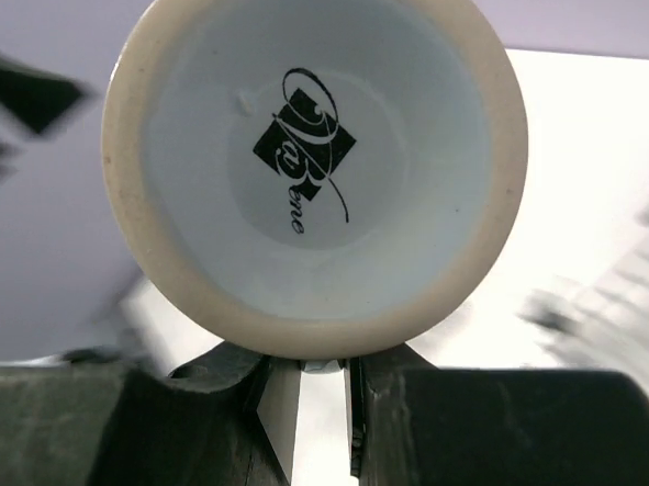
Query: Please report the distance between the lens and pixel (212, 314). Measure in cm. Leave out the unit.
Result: 7.4
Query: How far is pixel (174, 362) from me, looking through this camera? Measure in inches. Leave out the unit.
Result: 27.1
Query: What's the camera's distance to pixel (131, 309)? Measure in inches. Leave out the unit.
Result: 32.8
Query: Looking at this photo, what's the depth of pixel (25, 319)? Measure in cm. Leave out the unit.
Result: 77.5
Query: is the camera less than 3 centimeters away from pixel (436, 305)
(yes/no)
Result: No
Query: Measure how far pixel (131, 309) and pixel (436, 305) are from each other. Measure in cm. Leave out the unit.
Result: 86.0
